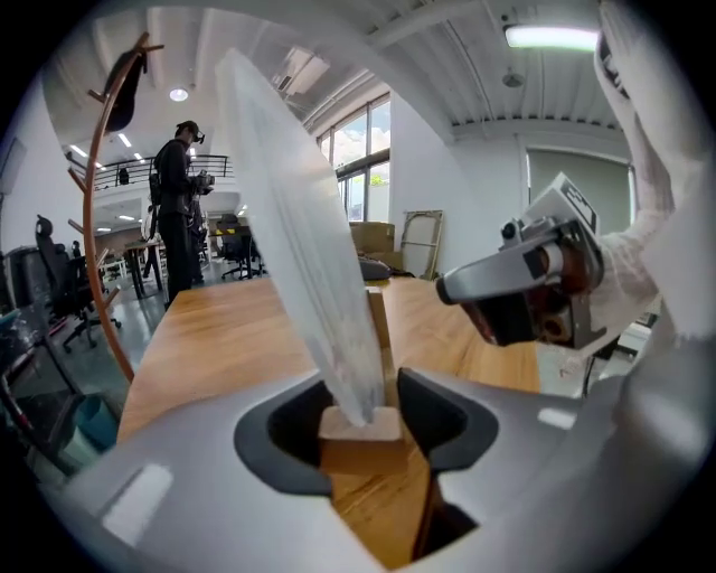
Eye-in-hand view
the depth at pixel [410, 204]?
Answer:
2778 millimetres
What's the camera's distance to pixel [437, 317]?
Answer:
419 millimetres
What's the depth to pixel [242, 266]?
Answer:
2530 millimetres
distance pixel [421, 384] and pixel [471, 256]
Answer:
2683 millimetres
I'm trying to tell which is farther from the camera, pixel [471, 256] or pixel [421, 384].
Answer:
Pixel [471, 256]
what depth is pixel [432, 332] at
Answer:
345 millimetres
Give the depth of pixel [449, 391] relative to the camera.
Answer:
68 millimetres
